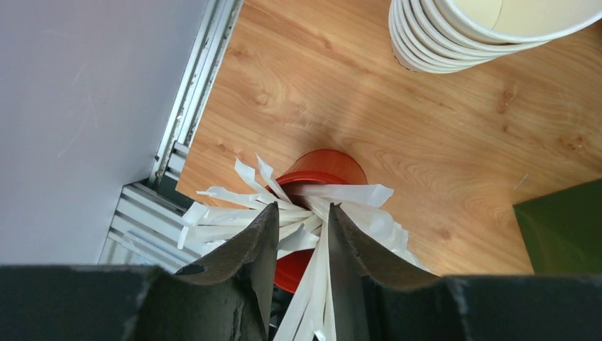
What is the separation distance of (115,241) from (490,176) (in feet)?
1.729

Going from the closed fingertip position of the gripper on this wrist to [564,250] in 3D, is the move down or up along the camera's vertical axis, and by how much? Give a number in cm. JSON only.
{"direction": "down", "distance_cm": 5.2}

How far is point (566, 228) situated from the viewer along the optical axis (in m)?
0.280

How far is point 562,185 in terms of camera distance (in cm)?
34.7

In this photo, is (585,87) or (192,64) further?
(192,64)

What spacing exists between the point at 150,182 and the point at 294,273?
1.048ft

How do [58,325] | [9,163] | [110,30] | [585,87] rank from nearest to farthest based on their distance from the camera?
[58,325] → [9,163] → [110,30] → [585,87]

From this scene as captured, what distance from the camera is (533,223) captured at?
321 millimetres

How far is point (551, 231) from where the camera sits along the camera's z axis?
0.951 feet

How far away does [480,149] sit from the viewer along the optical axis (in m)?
0.354

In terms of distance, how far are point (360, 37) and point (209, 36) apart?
0.662 feet

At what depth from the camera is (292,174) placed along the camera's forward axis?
0.255 meters

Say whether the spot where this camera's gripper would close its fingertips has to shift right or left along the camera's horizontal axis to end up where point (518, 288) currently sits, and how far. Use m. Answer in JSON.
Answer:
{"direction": "right", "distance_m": 0.025}

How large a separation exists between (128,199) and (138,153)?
69mm

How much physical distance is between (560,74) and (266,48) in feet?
1.075

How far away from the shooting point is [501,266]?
377 mm

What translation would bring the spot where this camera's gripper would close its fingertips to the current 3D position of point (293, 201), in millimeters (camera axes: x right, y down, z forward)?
(-10, 7, 117)

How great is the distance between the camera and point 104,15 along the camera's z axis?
0.284m

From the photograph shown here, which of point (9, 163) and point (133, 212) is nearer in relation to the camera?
point (9, 163)

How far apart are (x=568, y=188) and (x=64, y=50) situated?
532 millimetres

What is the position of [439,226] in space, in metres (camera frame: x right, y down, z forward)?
(0.165, 0.066, 0.380)

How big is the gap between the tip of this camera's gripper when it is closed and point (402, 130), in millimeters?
253

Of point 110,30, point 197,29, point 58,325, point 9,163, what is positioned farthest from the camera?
point 197,29

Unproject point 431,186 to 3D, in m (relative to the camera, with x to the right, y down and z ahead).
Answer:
(0.151, 0.016, 0.372)

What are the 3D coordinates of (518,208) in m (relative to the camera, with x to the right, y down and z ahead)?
(0.245, 0.040, 0.352)

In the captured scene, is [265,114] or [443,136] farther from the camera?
[265,114]

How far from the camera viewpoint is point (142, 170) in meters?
0.465
